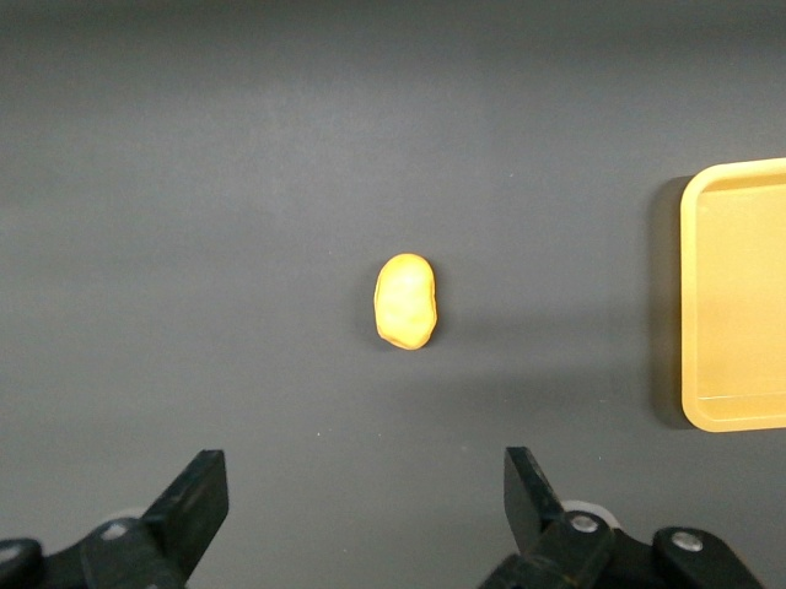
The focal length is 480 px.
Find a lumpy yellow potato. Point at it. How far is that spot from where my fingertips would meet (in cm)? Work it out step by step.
Where the fingertips would meet: pixel (366, 479), depth ≈ 16.4 cm
Lumpy yellow potato: pixel (405, 303), depth ≈ 44.3 cm
Forward = object depth − fingertip depth = 44.3 − 16.4 = 27.9 cm
Right of the fingertips ≈ 1.9 cm
Down from the fingertips ≈ -5.9 cm
Distance = √(forward² + right² + down²) = √(27.9² + 1.9² + (-5.9)²) = 28.6 cm
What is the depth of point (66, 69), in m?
0.466
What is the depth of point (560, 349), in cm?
48.9
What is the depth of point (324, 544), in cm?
53.1
